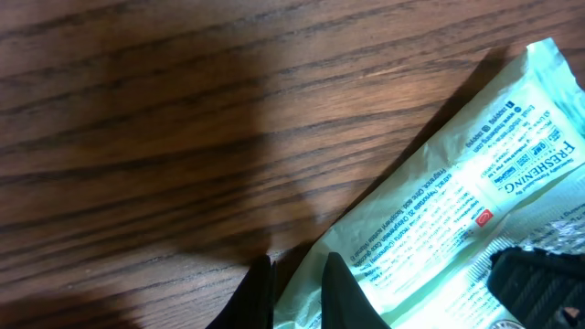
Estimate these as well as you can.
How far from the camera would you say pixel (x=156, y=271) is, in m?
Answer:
about 0.089 m
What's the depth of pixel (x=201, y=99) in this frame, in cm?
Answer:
about 7.6 cm
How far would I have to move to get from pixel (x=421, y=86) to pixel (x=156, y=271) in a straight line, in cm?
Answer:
about 10.0 cm
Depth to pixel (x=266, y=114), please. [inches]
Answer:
about 3.2 in
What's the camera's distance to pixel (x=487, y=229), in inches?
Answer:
about 3.8 in
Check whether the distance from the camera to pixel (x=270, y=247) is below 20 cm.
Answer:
yep
